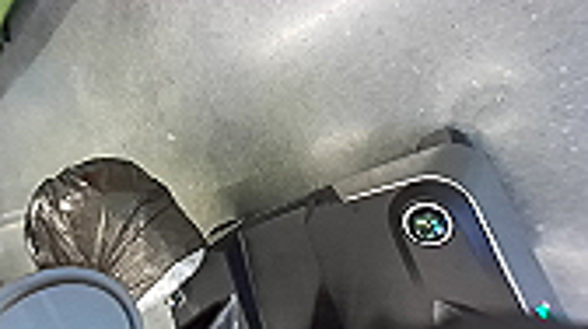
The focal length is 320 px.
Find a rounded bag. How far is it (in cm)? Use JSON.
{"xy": [110, 218], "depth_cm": 57.9}
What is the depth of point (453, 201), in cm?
35.2
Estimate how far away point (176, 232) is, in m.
0.600
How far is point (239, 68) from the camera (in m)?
0.814
